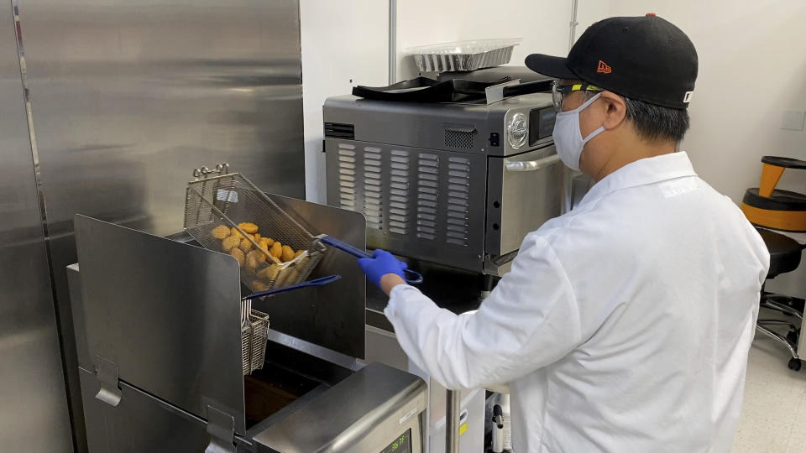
wondering how long the black baseball cap is
(Unit: feet)

0.9 feet.

Give me a length estimate for the aluminum foil pan. (Unit: feet)

1.0 feet.

Which one is more distant from the lens: the black baseball cap or the wire fryer basket @ <250, 252>?

The wire fryer basket.

how long is the wire fryer basket @ <250, 252>
(Unit: feet)

1.0 feet.

Would you say the aluminum foil pan or the blue handle grip @ <363, 253> is farther from the camera?

The aluminum foil pan.

